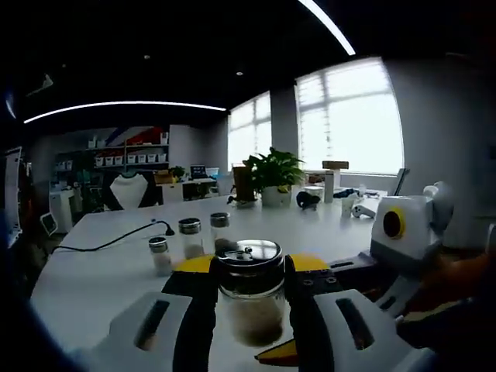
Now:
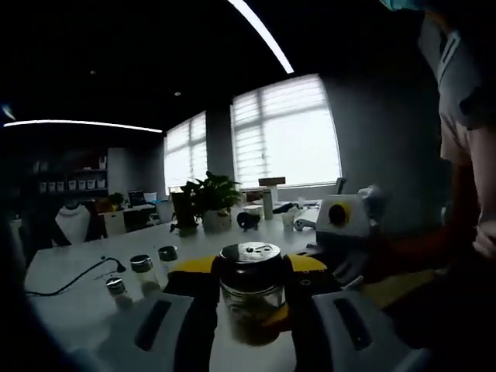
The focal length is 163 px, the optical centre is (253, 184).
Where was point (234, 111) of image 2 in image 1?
[298, 91]
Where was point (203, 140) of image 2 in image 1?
[268, 119]
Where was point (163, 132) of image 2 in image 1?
[226, 110]
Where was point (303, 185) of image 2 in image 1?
[365, 173]
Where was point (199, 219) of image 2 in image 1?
[258, 195]
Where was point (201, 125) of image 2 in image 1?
[266, 105]
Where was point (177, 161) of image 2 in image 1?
[242, 139]
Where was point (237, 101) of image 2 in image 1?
[301, 82]
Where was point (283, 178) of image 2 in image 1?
[346, 163]
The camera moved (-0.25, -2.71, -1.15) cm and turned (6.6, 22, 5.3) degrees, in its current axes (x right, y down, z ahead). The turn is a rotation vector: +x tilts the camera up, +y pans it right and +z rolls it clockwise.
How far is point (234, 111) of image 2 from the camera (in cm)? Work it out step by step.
Match in image 1: (298, 91)
Lens distortion: too large to triangulate
Estimated depth ≈ 279.4 cm
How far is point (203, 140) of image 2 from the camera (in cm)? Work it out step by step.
Match in image 1: (268, 119)
Lens distortion: small
Corrected for the turn = (268, 119) rotated by (-6.6, -22, -5.3) degrees = (199, 139)
Shift in x = 199 − 203 = -4 px, too small to triangulate
Estimated depth ≈ 317.0 cm
